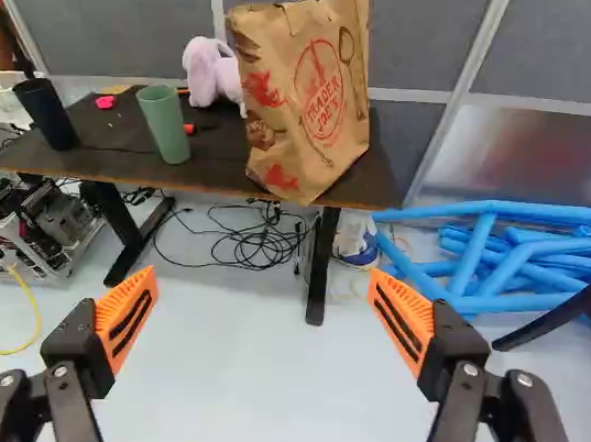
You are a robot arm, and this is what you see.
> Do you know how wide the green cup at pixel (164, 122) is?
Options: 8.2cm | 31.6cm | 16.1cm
8.2cm
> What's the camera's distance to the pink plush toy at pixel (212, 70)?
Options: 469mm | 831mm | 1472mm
831mm
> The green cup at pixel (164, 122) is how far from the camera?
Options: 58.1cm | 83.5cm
58.1cm
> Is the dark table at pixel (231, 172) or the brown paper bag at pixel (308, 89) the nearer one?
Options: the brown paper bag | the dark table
the brown paper bag
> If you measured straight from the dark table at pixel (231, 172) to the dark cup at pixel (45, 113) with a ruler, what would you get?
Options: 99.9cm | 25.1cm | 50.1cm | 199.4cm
50.1cm
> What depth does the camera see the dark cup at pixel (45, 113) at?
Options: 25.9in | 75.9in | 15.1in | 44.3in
25.9in
